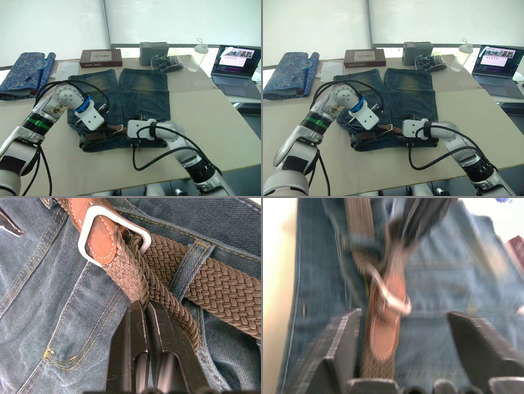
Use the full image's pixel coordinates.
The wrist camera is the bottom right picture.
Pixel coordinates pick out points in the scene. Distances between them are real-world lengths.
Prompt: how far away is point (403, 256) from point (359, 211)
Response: Around 6.5cm.

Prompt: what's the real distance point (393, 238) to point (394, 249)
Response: Around 1.3cm.

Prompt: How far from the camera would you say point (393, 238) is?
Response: Around 15.8cm.

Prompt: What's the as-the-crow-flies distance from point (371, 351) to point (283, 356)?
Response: Around 5.2cm.

